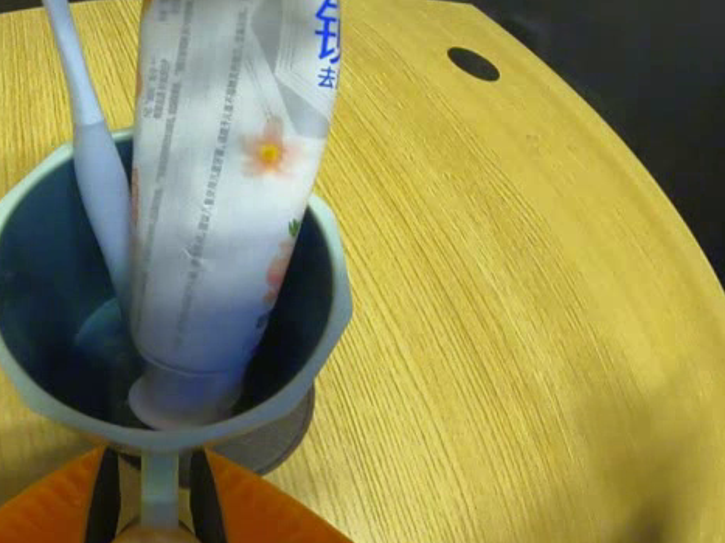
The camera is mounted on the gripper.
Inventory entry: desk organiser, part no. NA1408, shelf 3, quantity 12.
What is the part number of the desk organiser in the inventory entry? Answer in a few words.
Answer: NA1408
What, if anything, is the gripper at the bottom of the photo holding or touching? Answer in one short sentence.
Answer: The gripper is holding the blue-green cup by the part nearest the camera.
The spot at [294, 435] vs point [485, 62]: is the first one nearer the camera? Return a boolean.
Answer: True
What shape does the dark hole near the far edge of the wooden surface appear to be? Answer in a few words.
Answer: A rounded oval
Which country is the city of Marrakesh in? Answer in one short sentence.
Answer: Marrakesh is in Morocco.
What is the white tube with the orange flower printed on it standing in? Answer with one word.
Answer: Cup
